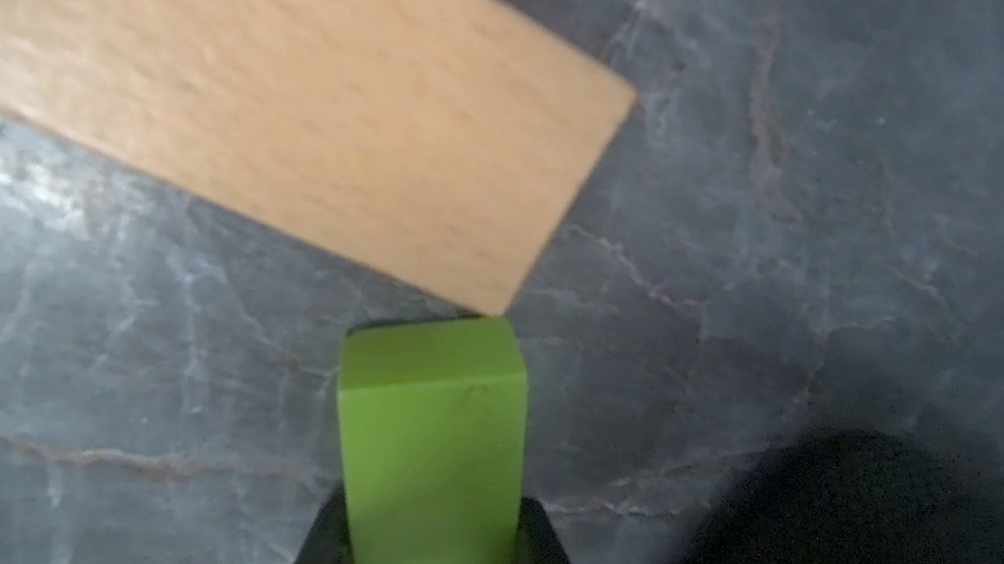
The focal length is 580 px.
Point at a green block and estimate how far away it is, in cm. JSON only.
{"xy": [435, 387], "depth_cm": 7.6}
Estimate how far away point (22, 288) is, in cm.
7.6
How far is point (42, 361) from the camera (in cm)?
8.1
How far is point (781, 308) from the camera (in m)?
0.097
